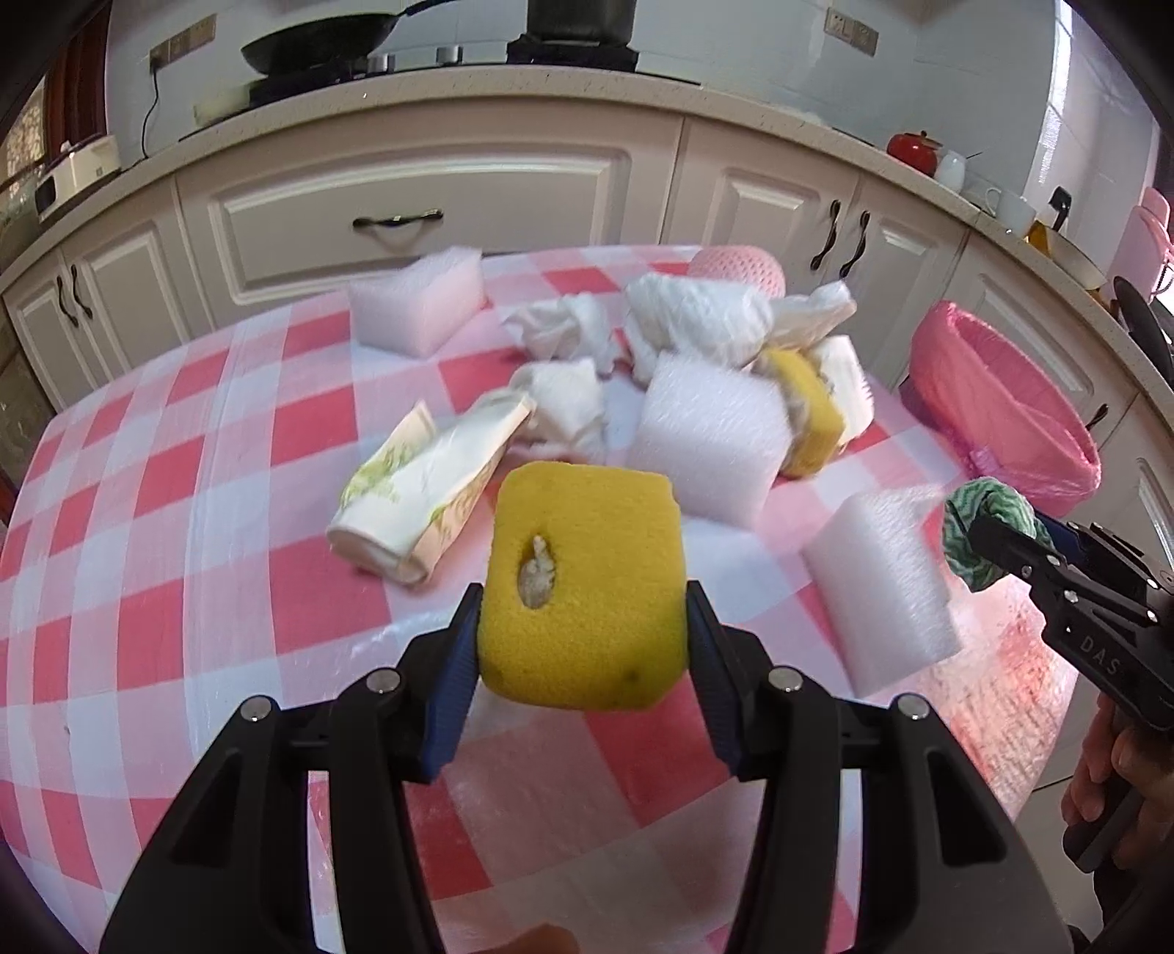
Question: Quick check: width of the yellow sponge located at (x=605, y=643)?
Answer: Probably around 5.1 cm.

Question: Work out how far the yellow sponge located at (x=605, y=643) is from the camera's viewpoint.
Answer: Estimated at 10.4 cm.

